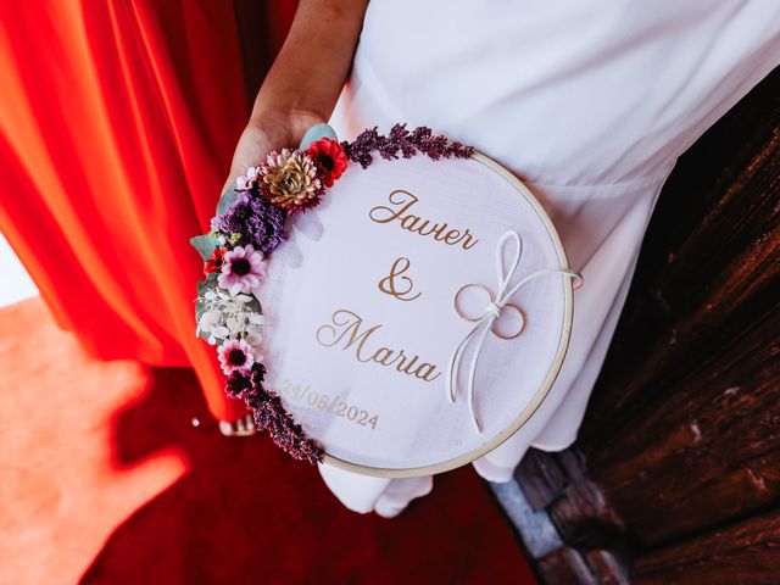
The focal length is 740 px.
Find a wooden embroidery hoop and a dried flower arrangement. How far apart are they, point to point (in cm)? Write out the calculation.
Wooden embroidery hoop: pixel (538, 394), depth ~ 38.6 cm
Dried flower arrangement: pixel (256, 244), depth ~ 39.9 cm
Offset across the image ~ 17.0 cm
Depth offset = 39.9 - 38.6 = 1.3 cm
Straight-line distance = sqrt(offset across the image**2 + depth offset**2) = sqrt(17.0**2 + 1.3**2) = 17.0 cm
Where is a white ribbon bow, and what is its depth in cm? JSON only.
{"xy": [491, 318], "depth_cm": 38.8}
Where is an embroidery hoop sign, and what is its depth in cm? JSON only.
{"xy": [411, 315], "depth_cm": 39.4}
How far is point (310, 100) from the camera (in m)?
0.468
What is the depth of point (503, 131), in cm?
40.9
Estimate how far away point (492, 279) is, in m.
0.397
